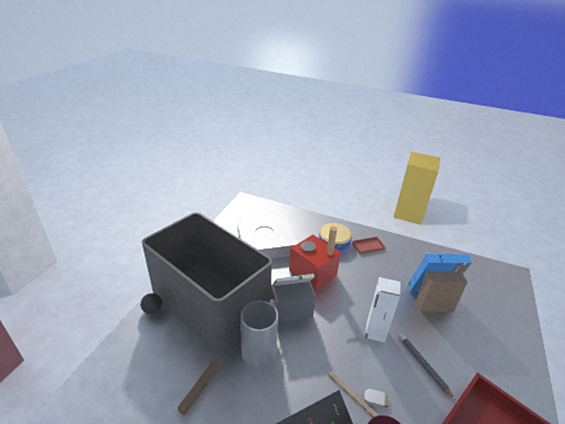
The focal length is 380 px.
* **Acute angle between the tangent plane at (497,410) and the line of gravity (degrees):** 90
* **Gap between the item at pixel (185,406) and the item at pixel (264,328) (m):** 0.047
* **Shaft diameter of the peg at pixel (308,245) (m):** 0.034
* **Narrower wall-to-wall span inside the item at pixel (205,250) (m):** 0.134
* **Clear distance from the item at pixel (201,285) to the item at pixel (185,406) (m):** 0.024
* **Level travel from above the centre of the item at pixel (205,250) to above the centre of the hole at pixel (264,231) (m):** 0.235
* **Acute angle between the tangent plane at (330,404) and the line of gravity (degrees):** 56
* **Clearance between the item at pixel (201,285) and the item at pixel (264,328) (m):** 0.008
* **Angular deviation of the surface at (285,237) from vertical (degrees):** 90
